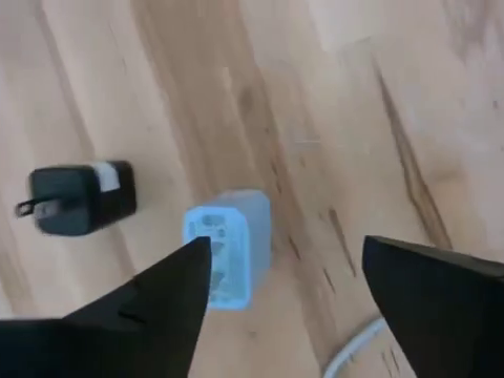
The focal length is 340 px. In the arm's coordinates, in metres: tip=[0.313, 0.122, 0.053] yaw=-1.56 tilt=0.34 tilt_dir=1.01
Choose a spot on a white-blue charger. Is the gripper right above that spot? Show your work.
White-blue charger: pixel (230, 247)
Where the gripper would land: (312, 209)
Gap right in the picture ≈ -0.025 m
Gap up in the picture ≈ -0.006 m
Picture right, in the arm's axes = (cos(yaw), sin(yaw)) = (cos(-1.56), sin(-1.56)) = (0.011, -1.000)
Picture up, in the arm's axes = (-sin(yaw), cos(yaw)) = (1.000, 0.011)
Move = gap right × picture right + gap up × picture up = -0.025 × (0.011, -1.000) + (-0.006) × (1.000, 0.011) = (-0.006, 0.025) m
New position = tip + move = (0.313, 0.122) + (-0.006, 0.025) = (0.307, 0.147) m
Distance to move = √((-0.006)² + 0.025²) = 0.026 m
Lined up (within 0.02 m)? 0.026 ≥ 0.02, so no
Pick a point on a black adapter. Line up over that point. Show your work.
Black adapter: pixel (80, 197)
Where the gripper would land: (312, 209)
Gap right in the picture ≈ -0.097 m
Gap up in the picture ≈ 0.008 m
Picture right, in the arm's axes = (cos(yaw), sin(yaw)) = (cos(-1.56), sin(-1.56)) = (0.011, -1.000)
Picture up, in the arm's axes = (-sin(yaw), cos(yaw)) = (1.000, 0.011)
Move = gap right × picture right + gap up × picture up = -0.097 × (0.011, -1.000) + 0.008 × (1.000, 0.011) = (0.007, 0.097) m
New position = tip + move = (0.313, 0.122) + (0.007, 0.097) = (0.320, 0.219) m
Distance to move = √(0.007² + 0.097²) = 0.097 m
Lined up already (within 0.02 m)? 0.097 ≥ 0.02, so no
